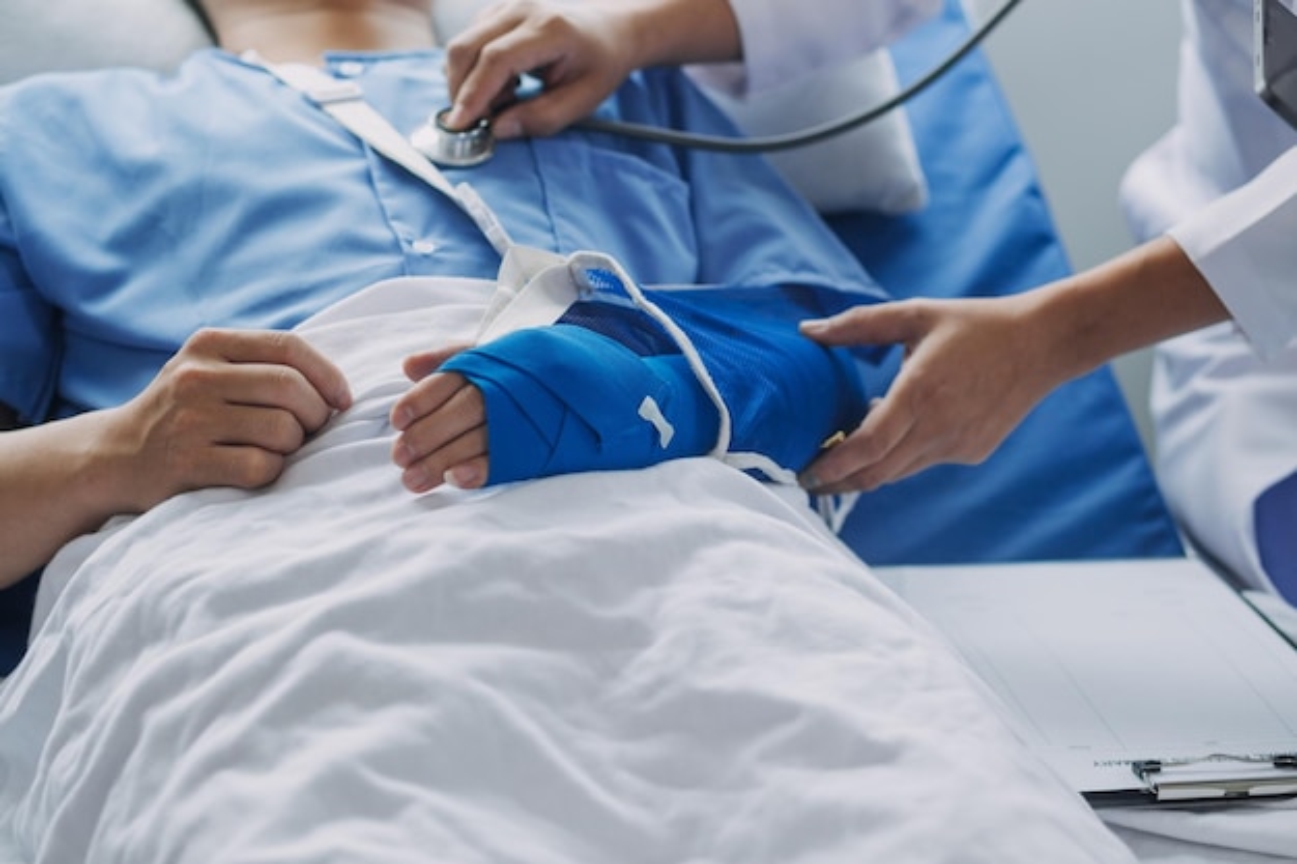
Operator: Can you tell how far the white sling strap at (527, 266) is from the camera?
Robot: 117 cm
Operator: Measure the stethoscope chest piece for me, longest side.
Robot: 5 cm
